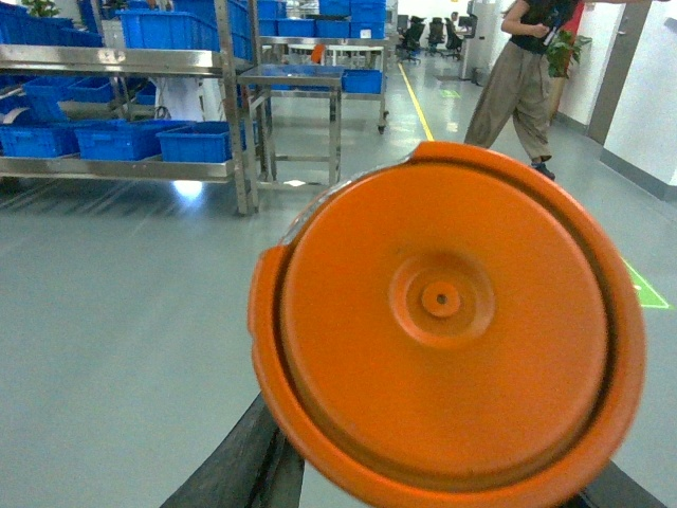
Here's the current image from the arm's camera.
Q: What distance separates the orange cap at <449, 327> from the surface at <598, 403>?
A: 2.6 cm
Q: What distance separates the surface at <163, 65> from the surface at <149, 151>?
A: 59.3 cm
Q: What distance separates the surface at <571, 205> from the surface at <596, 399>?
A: 3.1 cm
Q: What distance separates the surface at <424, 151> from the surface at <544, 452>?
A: 5.1 cm
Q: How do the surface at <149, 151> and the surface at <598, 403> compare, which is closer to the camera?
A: the surface at <598, 403>
